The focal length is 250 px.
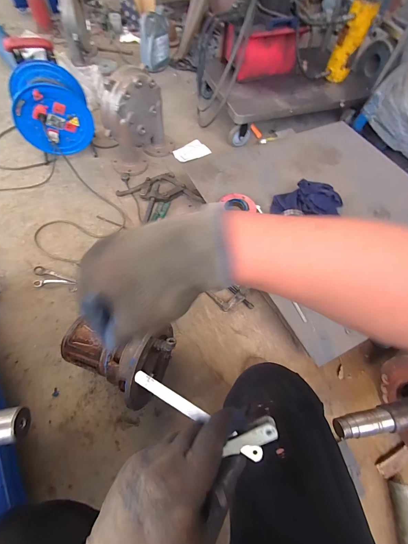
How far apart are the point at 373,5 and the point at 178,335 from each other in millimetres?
1694

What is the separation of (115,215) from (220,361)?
2.489 ft

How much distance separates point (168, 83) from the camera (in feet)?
5.507

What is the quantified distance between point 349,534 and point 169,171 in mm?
1311

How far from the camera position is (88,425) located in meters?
0.736

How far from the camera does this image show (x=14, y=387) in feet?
2.459

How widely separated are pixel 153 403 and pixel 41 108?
47.03 inches

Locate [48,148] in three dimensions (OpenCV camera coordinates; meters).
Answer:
(-0.690, -0.550, 1.133)

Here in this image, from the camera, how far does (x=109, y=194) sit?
117.3cm

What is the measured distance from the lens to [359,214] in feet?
3.597

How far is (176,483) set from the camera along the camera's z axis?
0.187m

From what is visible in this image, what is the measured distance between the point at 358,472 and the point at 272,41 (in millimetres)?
1869

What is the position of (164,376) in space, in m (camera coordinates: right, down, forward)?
(-0.128, 0.339, 0.812)

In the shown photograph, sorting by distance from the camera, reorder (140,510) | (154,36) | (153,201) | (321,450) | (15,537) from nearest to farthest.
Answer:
(140,510), (321,450), (15,537), (153,201), (154,36)

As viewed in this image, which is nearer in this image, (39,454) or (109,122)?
(39,454)

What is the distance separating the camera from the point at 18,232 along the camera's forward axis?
102.5 centimetres

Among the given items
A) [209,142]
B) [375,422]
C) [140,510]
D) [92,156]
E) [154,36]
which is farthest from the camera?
[154,36]

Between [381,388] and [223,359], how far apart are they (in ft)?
1.718

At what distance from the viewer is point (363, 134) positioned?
55.20 inches

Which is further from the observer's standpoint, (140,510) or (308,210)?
(308,210)

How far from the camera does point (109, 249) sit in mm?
193

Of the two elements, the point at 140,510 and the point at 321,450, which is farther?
the point at 321,450

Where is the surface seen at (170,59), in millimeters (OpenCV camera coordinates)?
(-232, -1476, 1784)
